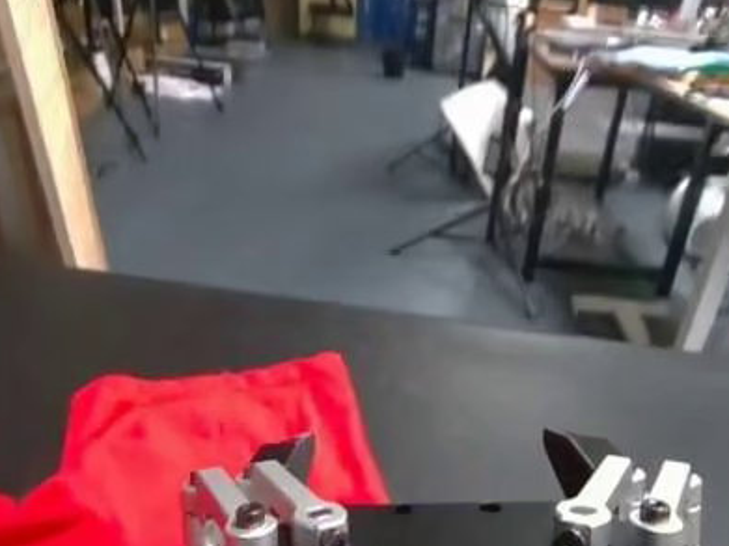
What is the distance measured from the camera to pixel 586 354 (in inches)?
15.22

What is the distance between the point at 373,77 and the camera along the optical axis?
17.902 ft

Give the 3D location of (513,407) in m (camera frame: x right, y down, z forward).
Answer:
(0.084, 0.076, 0.339)

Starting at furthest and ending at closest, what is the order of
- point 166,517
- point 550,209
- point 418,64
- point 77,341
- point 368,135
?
point 418,64
point 368,135
point 550,209
point 77,341
point 166,517

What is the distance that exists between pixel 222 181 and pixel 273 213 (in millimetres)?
462

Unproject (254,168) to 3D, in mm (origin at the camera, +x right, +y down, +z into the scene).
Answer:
(-551, -525, 3176)

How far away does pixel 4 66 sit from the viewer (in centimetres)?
102.0

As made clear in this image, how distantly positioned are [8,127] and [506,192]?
1.66 m

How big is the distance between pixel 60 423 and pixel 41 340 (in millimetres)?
82

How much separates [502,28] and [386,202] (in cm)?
127.9

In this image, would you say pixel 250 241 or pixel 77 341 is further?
pixel 250 241

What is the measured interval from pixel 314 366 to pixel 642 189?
128.55 inches

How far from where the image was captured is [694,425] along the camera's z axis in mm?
330

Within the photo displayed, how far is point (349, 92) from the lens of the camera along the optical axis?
487.2cm

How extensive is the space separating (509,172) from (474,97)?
1.01m

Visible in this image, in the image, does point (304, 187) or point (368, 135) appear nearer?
point (304, 187)

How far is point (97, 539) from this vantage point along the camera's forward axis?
24.0 cm

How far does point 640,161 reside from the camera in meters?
3.47

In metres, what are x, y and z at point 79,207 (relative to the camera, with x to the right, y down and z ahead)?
(-0.512, -0.116, 1.142)

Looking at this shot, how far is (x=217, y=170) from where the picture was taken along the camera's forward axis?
3117 millimetres

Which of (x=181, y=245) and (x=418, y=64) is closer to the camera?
(x=181, y=245)

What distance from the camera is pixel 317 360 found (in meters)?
0.34

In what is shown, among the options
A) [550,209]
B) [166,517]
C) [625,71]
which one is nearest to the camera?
[166,517]
